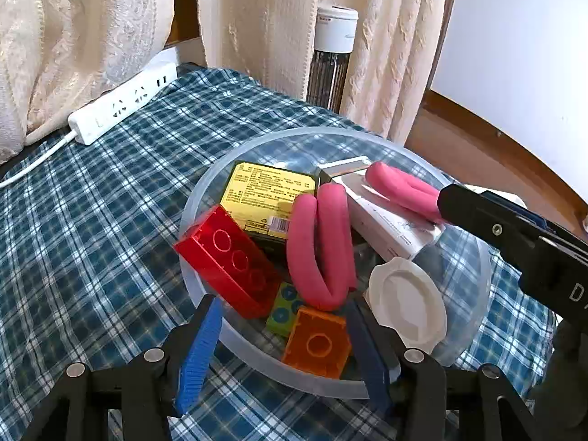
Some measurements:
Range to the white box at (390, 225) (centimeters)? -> 18.5
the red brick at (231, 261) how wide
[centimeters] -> 3.6
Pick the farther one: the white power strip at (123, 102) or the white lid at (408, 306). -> white power strip
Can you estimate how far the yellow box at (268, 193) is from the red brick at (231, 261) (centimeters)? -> 5.9
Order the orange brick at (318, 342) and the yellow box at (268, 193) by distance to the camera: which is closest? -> orange brick
